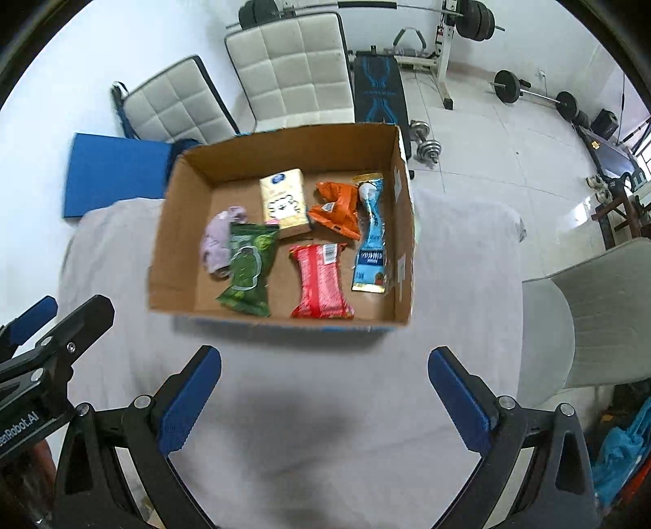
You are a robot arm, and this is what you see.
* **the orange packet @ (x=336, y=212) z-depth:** 32.0cm
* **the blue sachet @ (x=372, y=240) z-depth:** 32.8cm
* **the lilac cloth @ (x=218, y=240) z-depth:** 35.0cm
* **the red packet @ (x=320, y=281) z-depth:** 32.5cm
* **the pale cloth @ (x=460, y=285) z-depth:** 32.8cm
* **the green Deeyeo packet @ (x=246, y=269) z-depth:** 32.9cm
